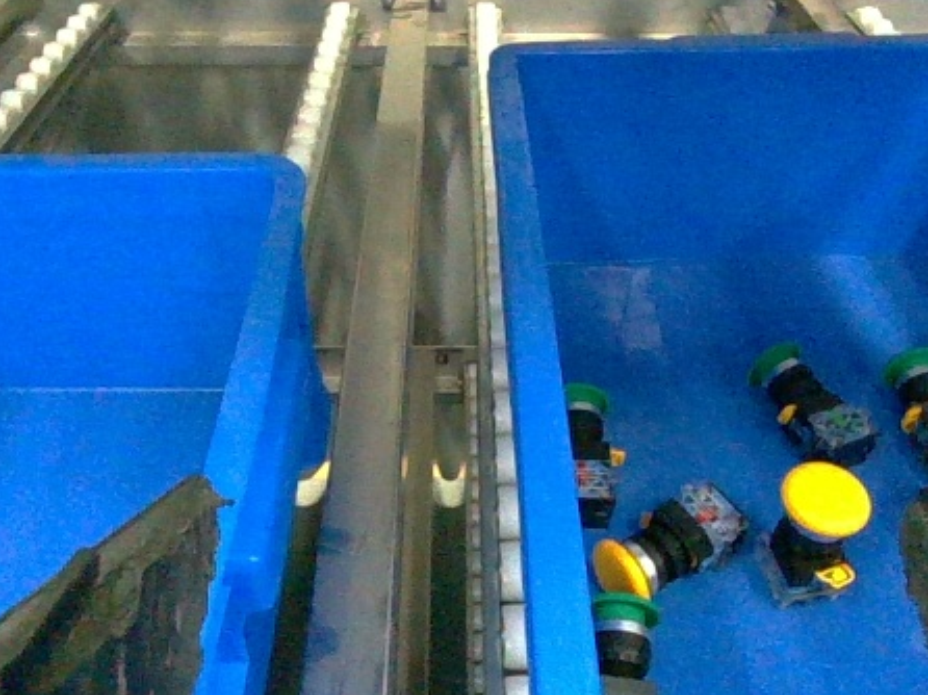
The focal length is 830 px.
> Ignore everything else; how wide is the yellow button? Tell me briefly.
Measured across, the yellow button comes to 3.9 cm.
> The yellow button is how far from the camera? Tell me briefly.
In this image, the depth of the yellow button is roughly 38.0 cm.
